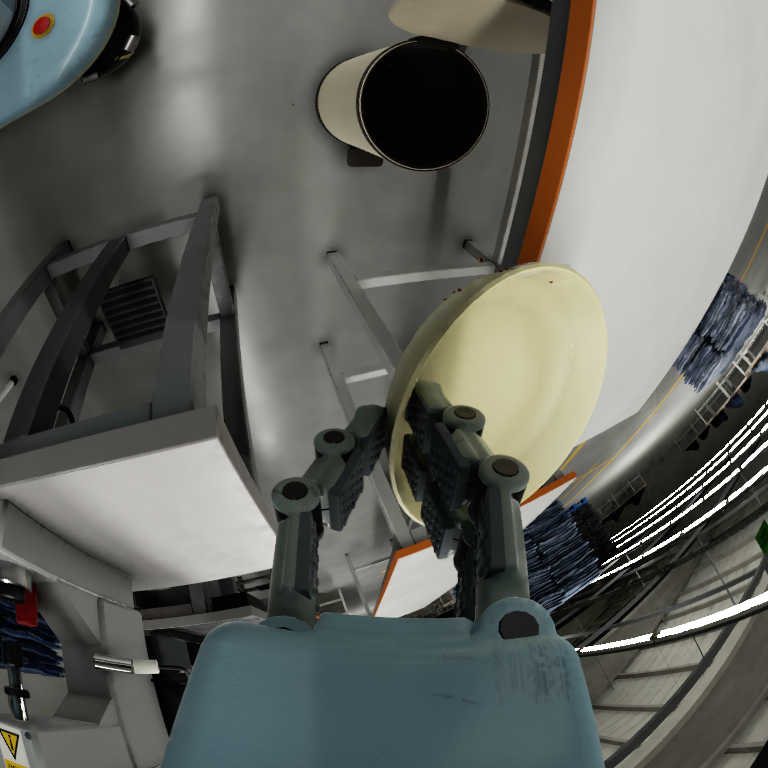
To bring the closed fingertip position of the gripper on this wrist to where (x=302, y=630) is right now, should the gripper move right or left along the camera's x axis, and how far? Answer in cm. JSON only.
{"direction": "left", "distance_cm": 2.2}

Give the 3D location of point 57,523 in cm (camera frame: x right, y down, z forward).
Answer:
(-32.1, 13.7, 21.2)

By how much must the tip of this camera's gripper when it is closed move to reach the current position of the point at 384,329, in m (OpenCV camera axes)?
(-0.004, -0.131, 0.548)

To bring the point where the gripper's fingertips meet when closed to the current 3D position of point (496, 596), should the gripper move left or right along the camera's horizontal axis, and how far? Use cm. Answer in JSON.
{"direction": "right", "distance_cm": 1.8}

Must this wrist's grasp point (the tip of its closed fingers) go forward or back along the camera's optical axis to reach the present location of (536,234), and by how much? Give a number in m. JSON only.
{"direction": "forward", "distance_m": 0.060}

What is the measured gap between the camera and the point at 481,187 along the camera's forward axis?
3.101ft

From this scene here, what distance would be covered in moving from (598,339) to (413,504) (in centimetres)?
14.1

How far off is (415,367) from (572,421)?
0.144 meters

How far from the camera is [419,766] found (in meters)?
0.025

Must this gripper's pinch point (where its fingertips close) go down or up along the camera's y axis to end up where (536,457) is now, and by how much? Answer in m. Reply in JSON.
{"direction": "down", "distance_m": 0.028}

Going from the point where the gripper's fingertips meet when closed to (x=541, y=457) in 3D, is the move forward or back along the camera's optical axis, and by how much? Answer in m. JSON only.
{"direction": "forward", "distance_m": 0.067}

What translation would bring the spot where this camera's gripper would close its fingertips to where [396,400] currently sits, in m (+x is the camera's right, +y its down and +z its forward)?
(0.000, -0.015, -0.013)

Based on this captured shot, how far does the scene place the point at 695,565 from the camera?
9.595m

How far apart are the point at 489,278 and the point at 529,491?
0.473 ft

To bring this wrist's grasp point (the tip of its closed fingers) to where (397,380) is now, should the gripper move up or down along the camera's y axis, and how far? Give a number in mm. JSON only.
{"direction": "up", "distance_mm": 22}

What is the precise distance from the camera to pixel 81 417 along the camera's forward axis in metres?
0.946

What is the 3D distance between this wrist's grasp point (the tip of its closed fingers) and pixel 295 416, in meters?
1.308

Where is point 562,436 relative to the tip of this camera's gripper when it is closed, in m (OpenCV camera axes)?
(0.114, 0.014, 0.064)

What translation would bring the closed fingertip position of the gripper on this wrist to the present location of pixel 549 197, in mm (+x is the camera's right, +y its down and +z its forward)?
(101, -141, 38)

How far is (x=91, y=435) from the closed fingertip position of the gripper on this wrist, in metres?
0.247
